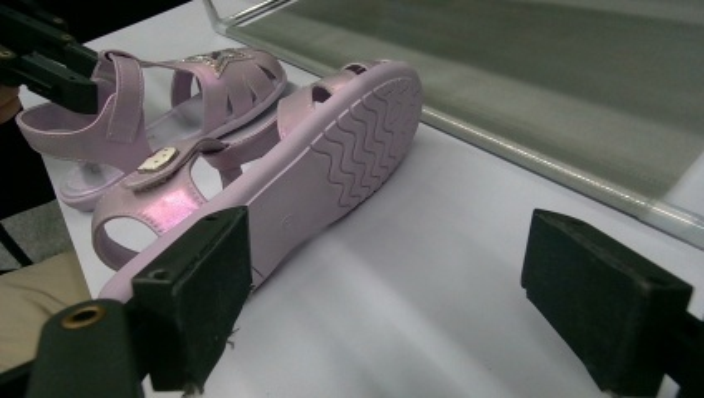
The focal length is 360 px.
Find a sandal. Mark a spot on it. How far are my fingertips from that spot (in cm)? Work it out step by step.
Where the fingertips would meet: at (379, 226), depth ≈ 11.2 cm
Sandal: at (103, 140), depth ≈ 21.4 cm
Forward = object depth - fingertip depth = 21.4 - 11.2 = 10.2 cm
Right of the fingertips ≈ -15.7 cm
Down from the fingertips ≈ -4.4 cm
Total distance = √(forward² + right² + down²) = √(10.2² + (-15.7)² + (-4.4)²) = 19.2 cm
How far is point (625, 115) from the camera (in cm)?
20.2
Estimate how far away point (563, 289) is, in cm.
8.4
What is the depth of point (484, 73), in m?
0.257
